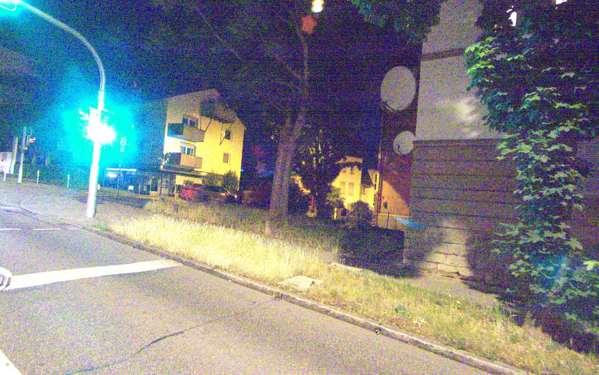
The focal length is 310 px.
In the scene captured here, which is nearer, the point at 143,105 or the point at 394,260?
the point at 394,260

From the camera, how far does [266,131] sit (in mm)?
22702

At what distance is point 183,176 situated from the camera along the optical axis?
103 ft

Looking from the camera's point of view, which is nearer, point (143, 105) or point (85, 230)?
point (85, 230)

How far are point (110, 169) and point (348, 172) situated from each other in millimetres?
28549

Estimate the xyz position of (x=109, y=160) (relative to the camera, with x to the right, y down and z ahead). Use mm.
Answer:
(-21187, -3757, 34046)

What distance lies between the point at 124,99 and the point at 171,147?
1075cm

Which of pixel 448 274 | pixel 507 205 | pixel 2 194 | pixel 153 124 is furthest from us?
pixel 153 124

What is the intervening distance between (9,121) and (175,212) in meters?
16.7

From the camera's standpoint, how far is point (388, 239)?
36.9 ft

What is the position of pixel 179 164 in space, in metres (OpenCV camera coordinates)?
(-11.47, -2.84, 29.18)

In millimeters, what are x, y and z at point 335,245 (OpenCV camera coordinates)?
(1050, 1446, 9349)

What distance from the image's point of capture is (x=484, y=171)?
6.57 m

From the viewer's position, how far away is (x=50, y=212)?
9663 mm

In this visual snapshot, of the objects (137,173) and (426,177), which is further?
(137,173)

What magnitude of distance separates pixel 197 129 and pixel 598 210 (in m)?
30.5

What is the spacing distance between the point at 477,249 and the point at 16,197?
52.8ft

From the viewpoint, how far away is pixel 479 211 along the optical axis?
6.58 m

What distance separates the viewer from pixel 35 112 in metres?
21.7

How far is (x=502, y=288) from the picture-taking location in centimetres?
629

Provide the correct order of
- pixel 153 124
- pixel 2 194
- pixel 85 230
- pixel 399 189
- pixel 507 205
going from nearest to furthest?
pixel 507 205 → pixel 85 230 → pixel 2 194 → pixel 399 189 → pixel 153 124

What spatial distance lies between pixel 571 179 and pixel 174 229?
7.76 m

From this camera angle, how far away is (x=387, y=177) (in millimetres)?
21992
